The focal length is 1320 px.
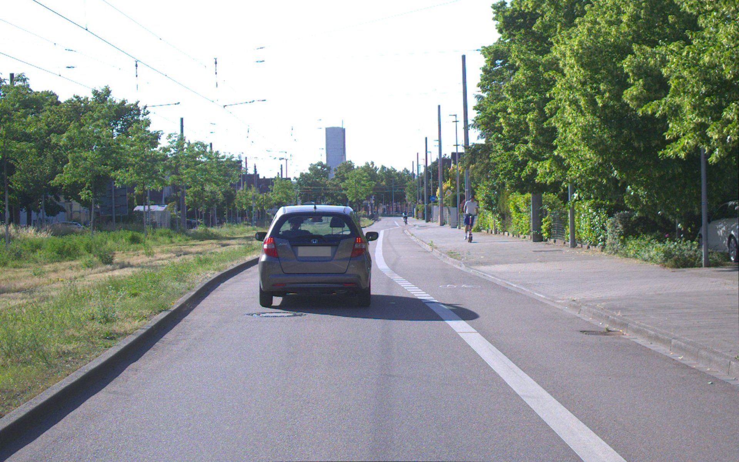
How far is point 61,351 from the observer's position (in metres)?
12.2

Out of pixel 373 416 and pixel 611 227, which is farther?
pixel 611 227

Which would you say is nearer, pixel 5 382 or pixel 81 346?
pixel 5 382

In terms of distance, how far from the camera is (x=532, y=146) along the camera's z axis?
1535 inches

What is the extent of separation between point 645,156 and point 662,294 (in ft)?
28.4

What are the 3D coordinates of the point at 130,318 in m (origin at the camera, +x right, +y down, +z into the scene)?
(-2.81, 1.09, 15.65)

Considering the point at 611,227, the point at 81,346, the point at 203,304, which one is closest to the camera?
the point at 81,346

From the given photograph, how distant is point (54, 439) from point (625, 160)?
23072mm

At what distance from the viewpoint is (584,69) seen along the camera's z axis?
101 feet

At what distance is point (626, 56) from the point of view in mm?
29703

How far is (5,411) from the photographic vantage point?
875 cm

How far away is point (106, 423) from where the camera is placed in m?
9.09

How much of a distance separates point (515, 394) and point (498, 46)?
3572 cm

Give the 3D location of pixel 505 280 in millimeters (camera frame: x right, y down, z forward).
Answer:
(2829, 1104, 26922)

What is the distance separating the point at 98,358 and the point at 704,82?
11.3m

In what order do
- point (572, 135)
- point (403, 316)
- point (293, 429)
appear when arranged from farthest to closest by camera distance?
point (572, 135), point (403, 316), point (293, 429)

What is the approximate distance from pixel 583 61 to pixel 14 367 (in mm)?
20530

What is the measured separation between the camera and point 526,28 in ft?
144

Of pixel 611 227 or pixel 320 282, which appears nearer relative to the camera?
pixel 320 282

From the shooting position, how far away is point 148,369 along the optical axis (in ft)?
39.8

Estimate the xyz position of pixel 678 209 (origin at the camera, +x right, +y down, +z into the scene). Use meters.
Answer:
(7.09, -0.39, 30.05)

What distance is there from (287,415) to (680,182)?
70.2ft

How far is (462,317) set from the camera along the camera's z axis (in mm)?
17869
